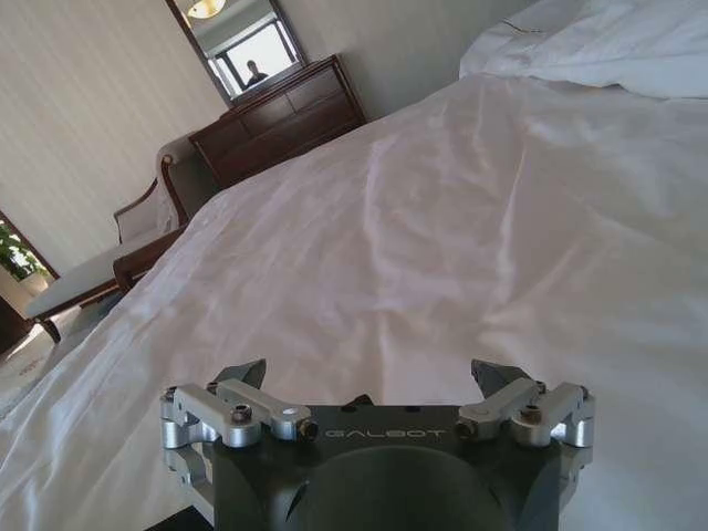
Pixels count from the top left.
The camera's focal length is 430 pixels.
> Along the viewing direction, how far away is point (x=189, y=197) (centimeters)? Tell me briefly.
Relative to the camera, point (x=189, y=197) sits at a depth of 303.7 centimeters.
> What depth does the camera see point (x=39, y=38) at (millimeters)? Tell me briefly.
Point (x=39, y=38) has a depth from the camera of 3144 millimeters.
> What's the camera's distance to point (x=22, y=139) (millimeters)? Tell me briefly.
Looking through the camera, point (x=22, y=139) is about 3487 millimeters away.
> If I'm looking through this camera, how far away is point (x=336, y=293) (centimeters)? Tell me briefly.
From the viewpoint of this photo, point (x=336, y=293) is 52.5 centimeters away.
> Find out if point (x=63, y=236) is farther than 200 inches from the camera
No
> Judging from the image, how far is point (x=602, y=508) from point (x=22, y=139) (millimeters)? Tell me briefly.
Straight-line distance, point (x=602, y=508) to point (x=22, y=139): 4454 millimeters.
